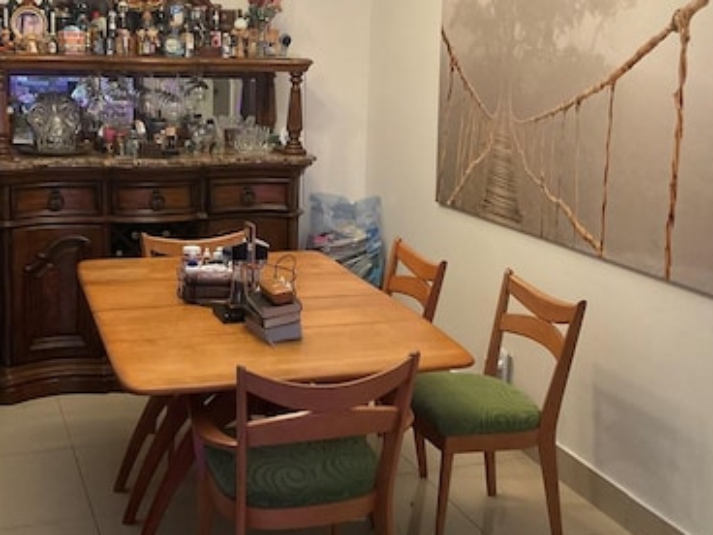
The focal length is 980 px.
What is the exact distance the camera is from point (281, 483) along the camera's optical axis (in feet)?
8.18

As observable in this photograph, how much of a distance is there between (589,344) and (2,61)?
2535mm

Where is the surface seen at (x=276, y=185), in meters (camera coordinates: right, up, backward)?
(-0.36, 0.37, -4.43)

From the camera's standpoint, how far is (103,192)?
13.5 ft

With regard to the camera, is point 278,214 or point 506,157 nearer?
point 506,157

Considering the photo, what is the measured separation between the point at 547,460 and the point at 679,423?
1.36 ft

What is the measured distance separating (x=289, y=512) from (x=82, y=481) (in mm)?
1271

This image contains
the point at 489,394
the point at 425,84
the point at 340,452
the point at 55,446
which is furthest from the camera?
the point at 425,84

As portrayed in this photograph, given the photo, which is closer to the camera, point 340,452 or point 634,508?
point 340,452

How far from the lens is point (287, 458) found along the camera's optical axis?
257cm

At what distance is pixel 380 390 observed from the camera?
234 cm

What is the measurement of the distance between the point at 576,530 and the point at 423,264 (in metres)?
1.00

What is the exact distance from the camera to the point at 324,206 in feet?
16.1

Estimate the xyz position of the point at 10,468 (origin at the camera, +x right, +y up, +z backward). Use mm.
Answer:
(-1247, -721, -3546)

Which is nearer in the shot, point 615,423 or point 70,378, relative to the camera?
point 615,423

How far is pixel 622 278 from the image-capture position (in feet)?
10.7

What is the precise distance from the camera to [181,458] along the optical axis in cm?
288

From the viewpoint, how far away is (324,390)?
89.3 inches

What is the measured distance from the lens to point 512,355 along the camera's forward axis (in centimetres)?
395

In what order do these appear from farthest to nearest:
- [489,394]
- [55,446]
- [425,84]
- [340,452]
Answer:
[425,84], [55,446], [489,394], [340,452]

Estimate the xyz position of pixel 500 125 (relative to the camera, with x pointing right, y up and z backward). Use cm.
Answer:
(55, 55, -379)

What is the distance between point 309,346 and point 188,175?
1776 millimetres

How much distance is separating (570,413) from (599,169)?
90cm
